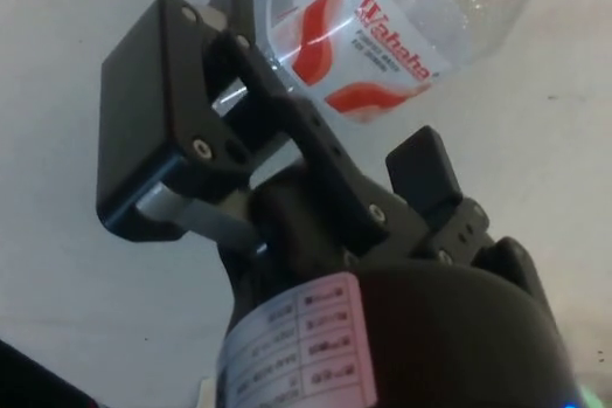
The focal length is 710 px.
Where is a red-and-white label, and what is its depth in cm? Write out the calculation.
Pixel: (338, 30)
Edge pixels: (287, 68), (395, 4)
Size in pixels = sqrt((395 - 287)^2 + (68 - 4)^2) = 126 px
True size: about 4.6 cm
Depth = focal length * true size / size in pixels = 710 * 4.6 / 126 = 25.9 cm
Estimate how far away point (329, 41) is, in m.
0.252
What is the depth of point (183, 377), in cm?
66.4
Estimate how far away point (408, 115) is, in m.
0.365
